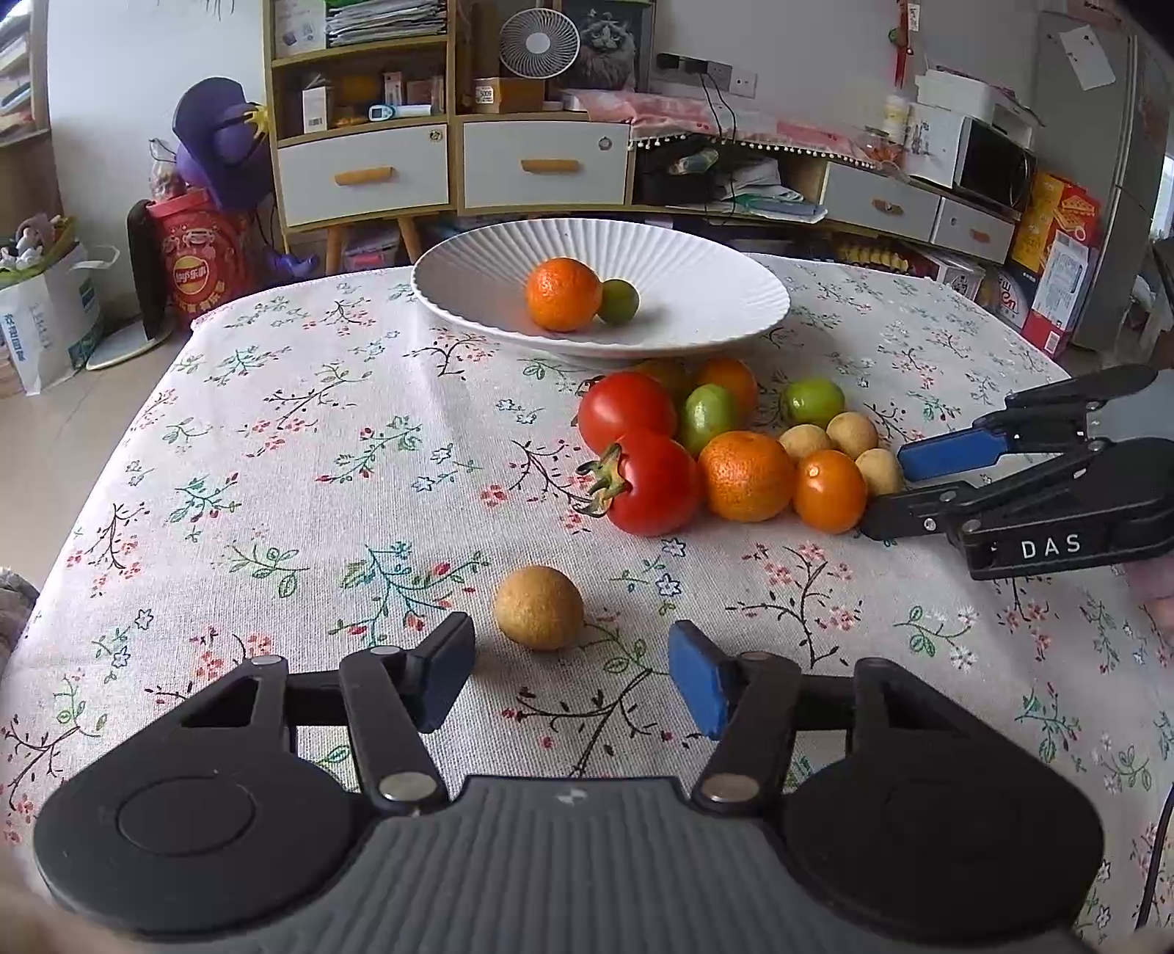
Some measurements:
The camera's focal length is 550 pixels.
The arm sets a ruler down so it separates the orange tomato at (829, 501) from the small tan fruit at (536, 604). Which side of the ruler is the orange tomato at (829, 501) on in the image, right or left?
right
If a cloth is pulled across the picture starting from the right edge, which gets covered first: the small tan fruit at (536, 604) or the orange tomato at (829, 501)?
the orange tomato
